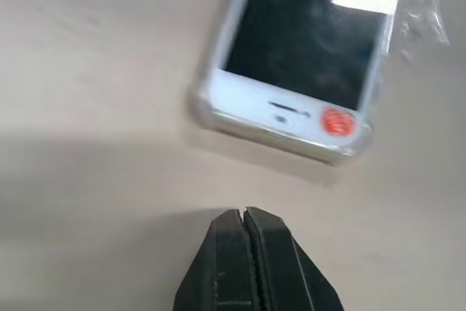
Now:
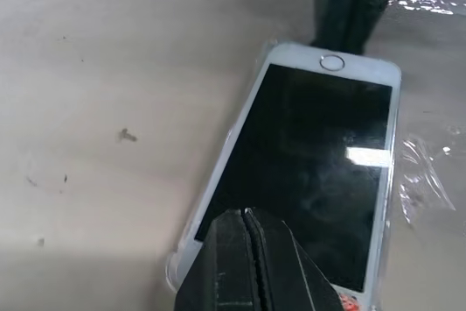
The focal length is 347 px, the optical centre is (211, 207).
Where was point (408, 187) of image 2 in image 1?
[409, 21]
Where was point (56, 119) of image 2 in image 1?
out of view
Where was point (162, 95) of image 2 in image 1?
out of view
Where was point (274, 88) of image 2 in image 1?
out of view
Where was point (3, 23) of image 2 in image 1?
out of view
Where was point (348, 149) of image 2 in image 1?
out of view
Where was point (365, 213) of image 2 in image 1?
[366, 46]
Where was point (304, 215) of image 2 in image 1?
[312, 50]
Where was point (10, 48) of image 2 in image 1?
out of view
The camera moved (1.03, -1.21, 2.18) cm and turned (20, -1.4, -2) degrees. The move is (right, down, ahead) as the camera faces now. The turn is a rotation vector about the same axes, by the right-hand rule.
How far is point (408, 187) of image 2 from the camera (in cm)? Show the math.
Match in image 1: (409, 21)
Lens distortion: small
Without the rotation = (409, 21) rotated by (-20, 1.4, 2) degrees = (402, 162)
Shift in y = 162 - 187 = -25 px
Pixels from centre = 162 - 207 = -45 px
Depth = (focal length × move down - pixels from centre × move ahead) / shift = (347 × (-1.21) - (-45) × 2.18) / (-25) = (-419.87 - (-98.1)) / (-25) = -321.77 / (-25) = 12.9 cm
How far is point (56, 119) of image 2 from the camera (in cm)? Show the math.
Match in image 1: out of view, so can't triangulate
Depth ≈ 13.2 cm
